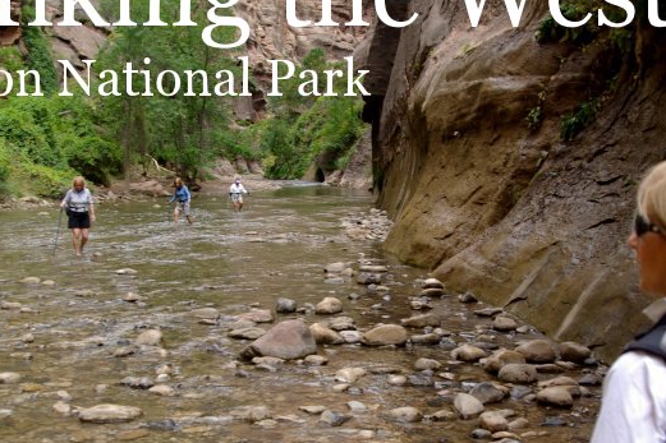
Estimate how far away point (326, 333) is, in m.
7.621
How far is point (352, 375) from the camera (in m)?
6.422
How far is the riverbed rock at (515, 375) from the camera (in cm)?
631.6
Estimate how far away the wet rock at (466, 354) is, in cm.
702.7
